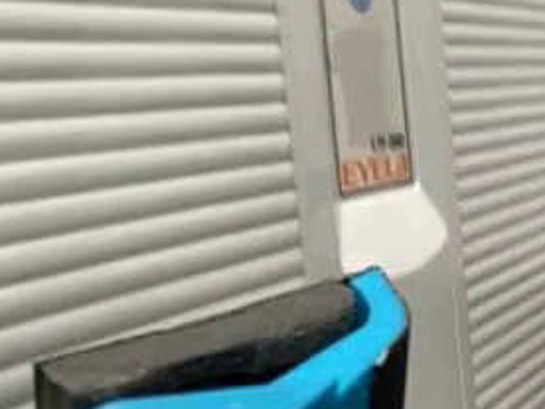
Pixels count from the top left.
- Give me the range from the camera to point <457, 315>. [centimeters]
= 28.8
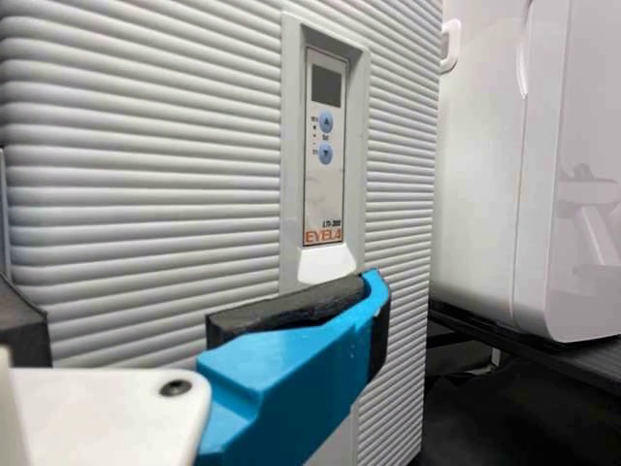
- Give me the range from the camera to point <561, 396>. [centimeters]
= 58.7
